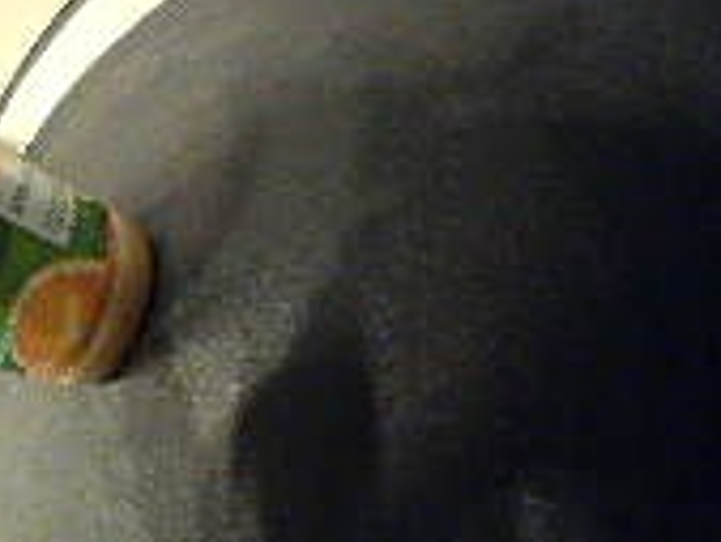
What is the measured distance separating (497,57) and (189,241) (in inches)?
4.84

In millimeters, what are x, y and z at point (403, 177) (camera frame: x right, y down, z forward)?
(12, -25, 86)

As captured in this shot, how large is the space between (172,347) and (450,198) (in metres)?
0.091

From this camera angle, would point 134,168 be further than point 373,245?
Yes

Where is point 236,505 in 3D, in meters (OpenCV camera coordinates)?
(-0.028, 0.057, 0.065)

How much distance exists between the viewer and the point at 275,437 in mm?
70

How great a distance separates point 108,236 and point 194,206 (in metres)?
0.035

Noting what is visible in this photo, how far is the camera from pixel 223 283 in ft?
0.307

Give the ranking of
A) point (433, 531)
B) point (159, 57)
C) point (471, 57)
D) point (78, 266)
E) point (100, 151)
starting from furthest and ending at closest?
point (159, 57) > point (100, 151) > point (471, 57) > point (78, 266) > point (433, 531)

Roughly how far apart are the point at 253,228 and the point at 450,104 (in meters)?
0.071

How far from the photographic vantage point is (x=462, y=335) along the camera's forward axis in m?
0.066

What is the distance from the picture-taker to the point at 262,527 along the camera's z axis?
0.062 m

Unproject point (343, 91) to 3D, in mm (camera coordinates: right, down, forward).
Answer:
(-5, -65, 109)

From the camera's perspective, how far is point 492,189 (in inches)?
3.00

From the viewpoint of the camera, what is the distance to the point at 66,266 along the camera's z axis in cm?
6.9

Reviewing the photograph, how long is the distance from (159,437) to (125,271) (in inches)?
2.14

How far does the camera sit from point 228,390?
79mm

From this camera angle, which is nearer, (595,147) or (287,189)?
(595,147)

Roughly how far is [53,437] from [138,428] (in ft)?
0.232

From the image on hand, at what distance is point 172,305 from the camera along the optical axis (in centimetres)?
9.8

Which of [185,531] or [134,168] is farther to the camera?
[134,168]

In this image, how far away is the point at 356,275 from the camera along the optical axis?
0.080 meters

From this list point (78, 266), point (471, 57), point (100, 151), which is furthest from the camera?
point (100, 151)
